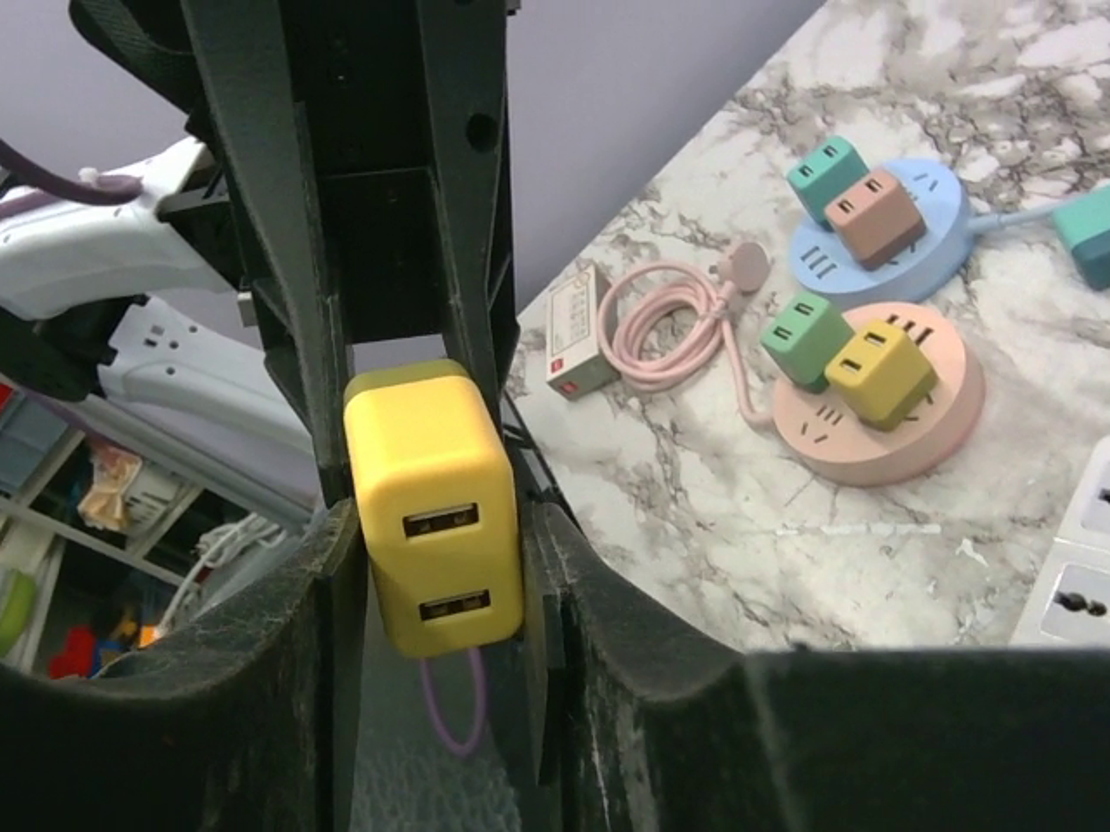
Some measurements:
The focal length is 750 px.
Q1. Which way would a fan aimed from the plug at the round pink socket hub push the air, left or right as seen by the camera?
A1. right

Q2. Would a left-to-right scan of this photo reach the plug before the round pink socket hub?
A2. yes

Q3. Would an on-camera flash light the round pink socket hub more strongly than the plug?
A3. no

